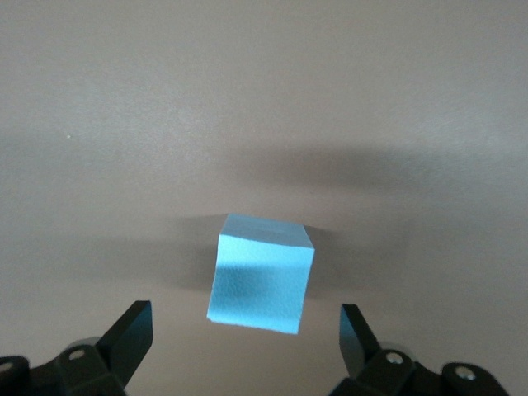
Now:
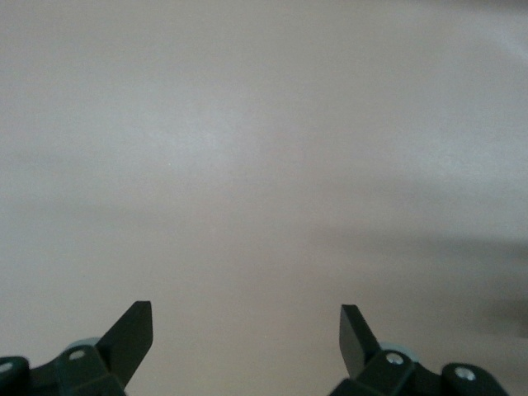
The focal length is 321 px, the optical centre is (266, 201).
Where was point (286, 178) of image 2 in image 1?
[331, 153]
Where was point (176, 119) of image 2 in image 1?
[75, 22]
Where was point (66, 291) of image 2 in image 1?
out of view
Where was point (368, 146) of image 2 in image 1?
[502, 79]
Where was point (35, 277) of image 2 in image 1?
out of view
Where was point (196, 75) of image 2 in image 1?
out of view
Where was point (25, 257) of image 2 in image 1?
out of view
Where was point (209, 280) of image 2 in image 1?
[174, 369]
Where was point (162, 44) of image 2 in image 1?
out of view
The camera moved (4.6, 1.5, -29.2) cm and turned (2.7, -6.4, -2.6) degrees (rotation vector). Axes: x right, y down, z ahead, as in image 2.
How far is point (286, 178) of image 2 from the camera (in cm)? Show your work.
In image 1: (331, 153)
Lens distortion: small
Corrected for the turn = (331, 153) rotated by (-2.7, 6.4, 2.6) degrees = (371, 171)
Shift in x = 371 − 286 = 85 px
Pixels from centre = 371 − 266 = 105 px
Depth = (focal length × move right − pixels from centre × move ahead) / shift = (321 × 4.6 − 105 × (-29.2)) / 85 = (1476.6 − (-3066)) / 85 = 4542.6 / 85 = 53.4 cm
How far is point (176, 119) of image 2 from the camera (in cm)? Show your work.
In image 1: (75, 22)
Lens distortion: small
Corrected for the turn = (75, 22) rotated by (-2.7, 6.4, 2.6) degrees = (132, 43)
Shift in y = 43 − 119 = -76 px
Pixels from centre = 43 − 201 = -158 px
Depth = (focal length × move down − pixels from centre × move ahead) / shift = (321 × 1.5 − (-158) × (-29.2)) / (-76) = (481.5 − 4613.6) / (-76) = -4132.1 / (-76) = 54.4 cm
